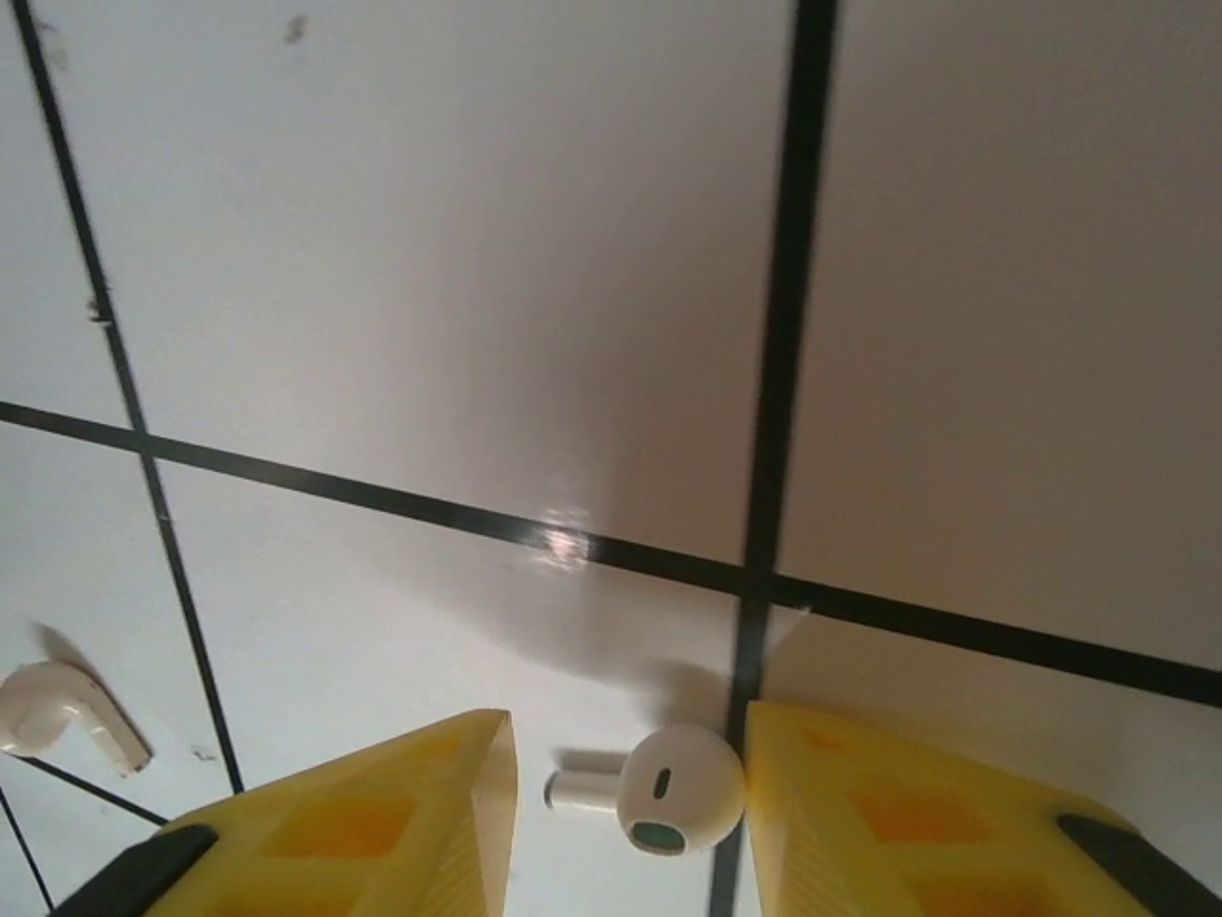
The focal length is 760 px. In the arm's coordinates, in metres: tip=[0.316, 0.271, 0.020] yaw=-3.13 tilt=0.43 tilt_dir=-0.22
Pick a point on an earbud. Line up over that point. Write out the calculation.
Earbud: pixel (676, 797)
Where the gripper would land: (632, 736)
Offset right in the picture ~ 0.007 m
Offset up in the picture ~ -0.003 m
Picture right, in the arm's axes = (cos(yaw), sin(yaw)) = (cos(-3.13), sin(-3.13)) = (-1.000, -0.012)
Picture up, in the arm's axes = (-sin(yaw), cos(yaw)) = (0.012, -1.000)
Move = offset right * picture right + offset up * picture up = 0.007 * (-1.000, -0.012) + (-0.003) * (0.012, -1.000) = (-0.007, 0.003) m
Goal = tip + move = (0.316, 0.271) + (-0.007, 0.003) = (0.309, 0.274) m
Length of the move = sqrt((-0.007)**2 + 0.003**2) = 0.008 m
Already lined up (within 0.02 m)? 0.008 < 0.02, so yes
